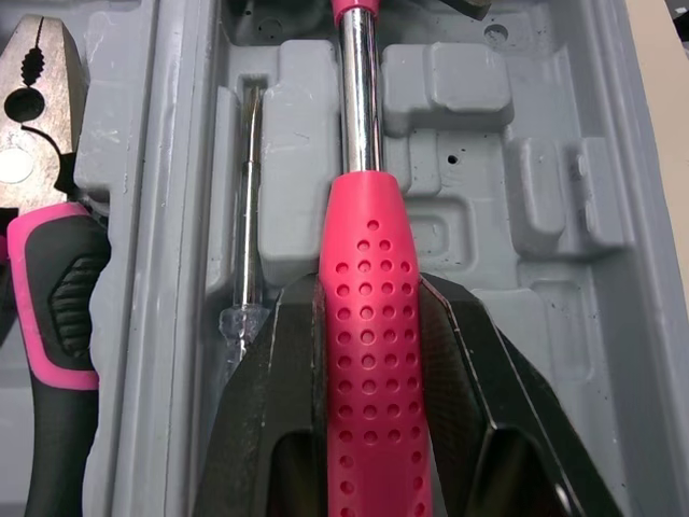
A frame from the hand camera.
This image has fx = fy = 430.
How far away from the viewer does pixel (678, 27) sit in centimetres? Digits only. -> 13.0
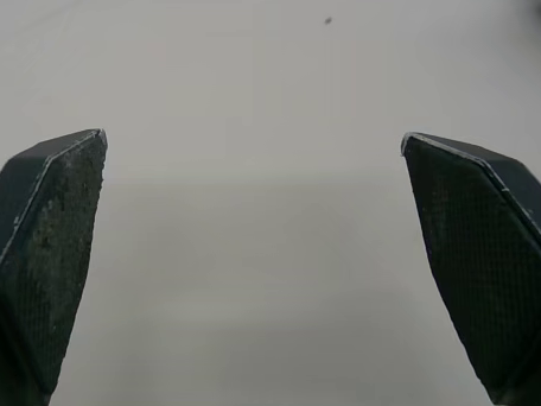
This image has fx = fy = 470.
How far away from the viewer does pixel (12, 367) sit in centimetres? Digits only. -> 6.2
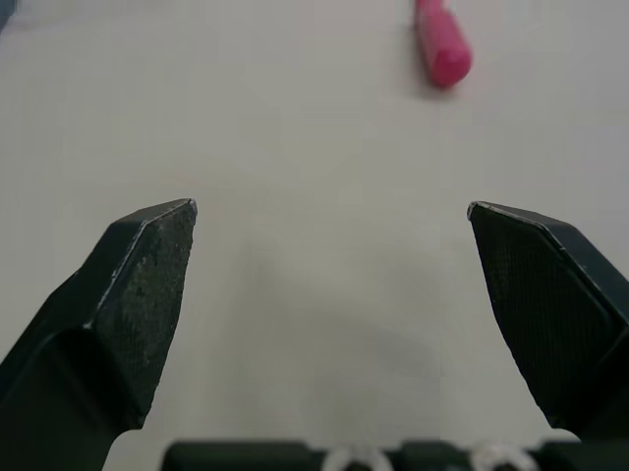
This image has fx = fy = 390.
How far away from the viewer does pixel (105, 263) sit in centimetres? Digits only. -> 6.1
